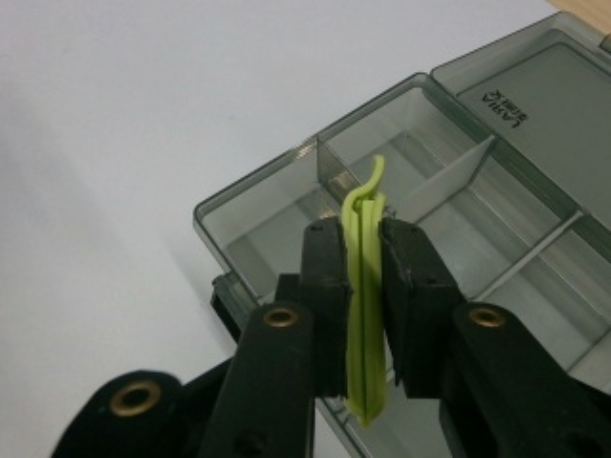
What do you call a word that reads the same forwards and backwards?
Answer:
A palindrome
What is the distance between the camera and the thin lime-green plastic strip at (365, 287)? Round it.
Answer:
roughly 4 in
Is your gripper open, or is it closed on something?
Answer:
It is closed on a thin item held between its jaws.
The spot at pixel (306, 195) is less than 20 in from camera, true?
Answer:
yes
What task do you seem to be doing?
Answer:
I seem to be putting a yellow-green strip into a compartment box, or taking it out.
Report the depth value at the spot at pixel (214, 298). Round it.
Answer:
roughly 7 in
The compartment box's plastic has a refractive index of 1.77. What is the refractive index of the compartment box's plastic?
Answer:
1.77
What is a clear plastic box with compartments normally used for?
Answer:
Sorting and storing small items
